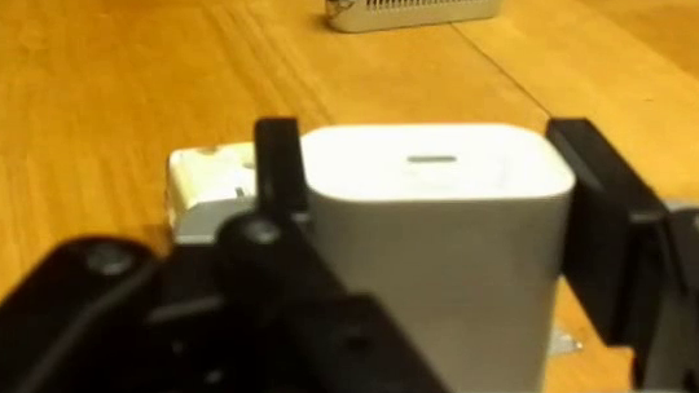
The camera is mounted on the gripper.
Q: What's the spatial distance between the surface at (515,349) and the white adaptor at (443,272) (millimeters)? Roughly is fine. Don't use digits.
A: Twenty-two millimetres
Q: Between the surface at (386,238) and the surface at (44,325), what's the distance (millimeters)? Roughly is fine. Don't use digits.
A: Sixty-one millimetres
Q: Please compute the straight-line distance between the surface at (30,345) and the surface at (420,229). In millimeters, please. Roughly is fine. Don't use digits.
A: Sixty-seven millimetres
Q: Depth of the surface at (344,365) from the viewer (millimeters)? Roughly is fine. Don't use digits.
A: Ninety-two millimetres
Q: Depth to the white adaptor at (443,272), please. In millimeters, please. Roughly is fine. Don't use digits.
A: One hundred fifty-three millimetres
